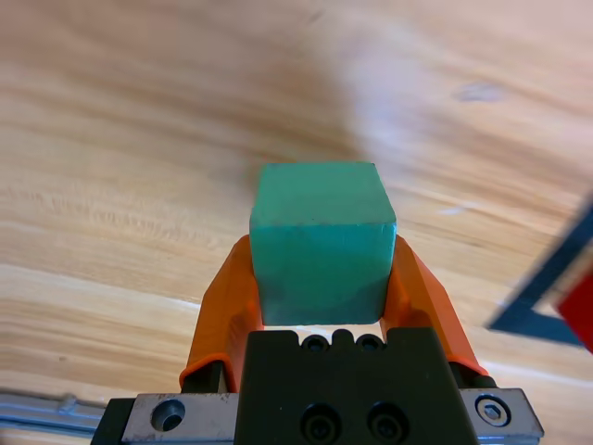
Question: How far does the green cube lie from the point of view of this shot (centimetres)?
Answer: Approximately 10 centimetres

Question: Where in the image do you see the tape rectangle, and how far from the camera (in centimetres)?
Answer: (541, 295), 20 centimetres

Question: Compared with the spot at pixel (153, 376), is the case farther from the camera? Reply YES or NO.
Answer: I don't see any case in this image.

